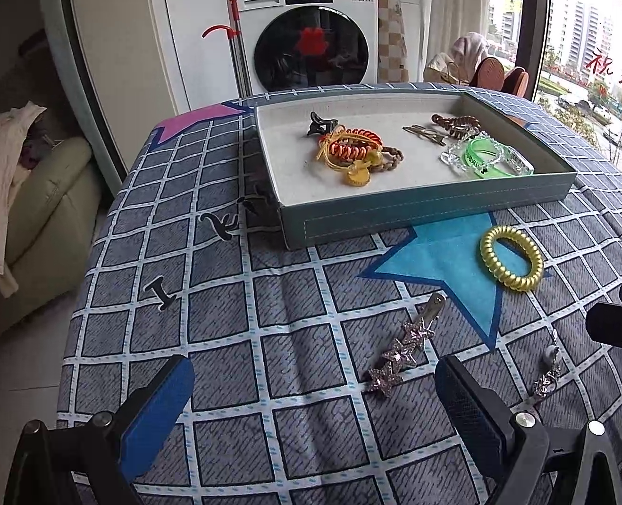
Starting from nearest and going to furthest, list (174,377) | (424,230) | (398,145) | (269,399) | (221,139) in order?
1. (174,377)
2. (269,399)
3. (424,230)
4. (398,145)
5. (221,139)

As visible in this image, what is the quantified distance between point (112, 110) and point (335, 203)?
1.004m

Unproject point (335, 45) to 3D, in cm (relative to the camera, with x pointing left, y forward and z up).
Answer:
(-9.9, 101.1, 88.7)

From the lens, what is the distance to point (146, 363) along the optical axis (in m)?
0.139

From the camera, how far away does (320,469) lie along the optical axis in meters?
0.098

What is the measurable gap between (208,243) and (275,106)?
0.196 meters

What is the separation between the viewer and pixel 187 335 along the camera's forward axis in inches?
5.91

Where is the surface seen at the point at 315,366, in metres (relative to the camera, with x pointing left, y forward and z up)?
(-0.002, 0.132, -0.054)

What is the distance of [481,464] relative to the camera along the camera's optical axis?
0.188ft

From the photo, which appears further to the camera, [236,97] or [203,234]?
[236,97]

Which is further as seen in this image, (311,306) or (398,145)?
(398,145)

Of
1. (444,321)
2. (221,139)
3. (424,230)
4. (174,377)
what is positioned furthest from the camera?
(221,139)

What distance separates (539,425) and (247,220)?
0.202 metres

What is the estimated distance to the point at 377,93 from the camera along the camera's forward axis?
31.6cm

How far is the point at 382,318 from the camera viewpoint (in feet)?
0.485

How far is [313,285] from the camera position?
165 mm

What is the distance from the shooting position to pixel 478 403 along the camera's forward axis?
69 millimetres

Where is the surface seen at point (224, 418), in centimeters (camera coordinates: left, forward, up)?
(4.1, 11.7, -7.8)

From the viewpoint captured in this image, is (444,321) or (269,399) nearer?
(269,399)

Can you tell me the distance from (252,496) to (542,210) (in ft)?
0.983

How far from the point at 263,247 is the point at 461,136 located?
0.250 m

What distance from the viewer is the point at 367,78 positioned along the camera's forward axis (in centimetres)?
116.8

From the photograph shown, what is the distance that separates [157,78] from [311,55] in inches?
25.01
